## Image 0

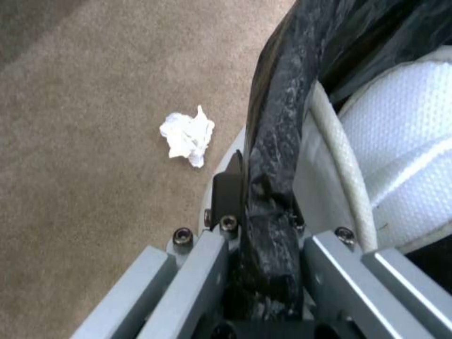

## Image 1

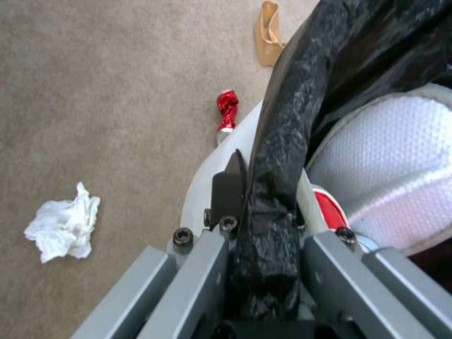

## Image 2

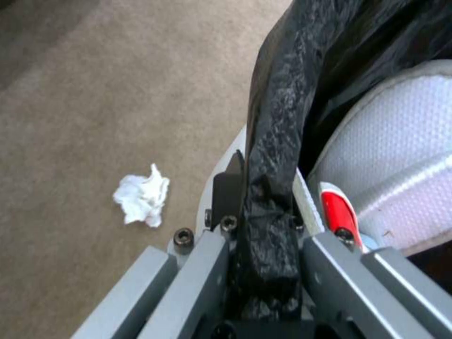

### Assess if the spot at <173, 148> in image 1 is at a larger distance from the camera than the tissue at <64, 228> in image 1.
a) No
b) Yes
b

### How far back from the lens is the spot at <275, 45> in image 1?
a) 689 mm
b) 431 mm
a

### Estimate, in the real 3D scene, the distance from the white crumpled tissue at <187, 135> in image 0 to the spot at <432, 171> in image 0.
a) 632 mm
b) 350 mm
b

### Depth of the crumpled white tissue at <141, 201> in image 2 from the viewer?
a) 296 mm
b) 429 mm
b

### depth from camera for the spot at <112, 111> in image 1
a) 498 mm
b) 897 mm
a

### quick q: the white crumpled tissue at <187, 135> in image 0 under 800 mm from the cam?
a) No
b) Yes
b

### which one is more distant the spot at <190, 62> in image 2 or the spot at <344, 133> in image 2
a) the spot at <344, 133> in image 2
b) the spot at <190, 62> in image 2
b

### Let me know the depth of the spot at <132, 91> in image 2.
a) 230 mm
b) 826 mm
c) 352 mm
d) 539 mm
d

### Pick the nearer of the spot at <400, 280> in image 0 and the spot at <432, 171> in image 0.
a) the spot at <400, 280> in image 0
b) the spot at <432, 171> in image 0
a

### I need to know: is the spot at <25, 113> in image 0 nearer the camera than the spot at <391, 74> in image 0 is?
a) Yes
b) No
b

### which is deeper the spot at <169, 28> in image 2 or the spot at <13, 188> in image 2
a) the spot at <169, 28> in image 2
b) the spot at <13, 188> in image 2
a

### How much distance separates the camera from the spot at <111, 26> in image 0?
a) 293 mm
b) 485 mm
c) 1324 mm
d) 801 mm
b

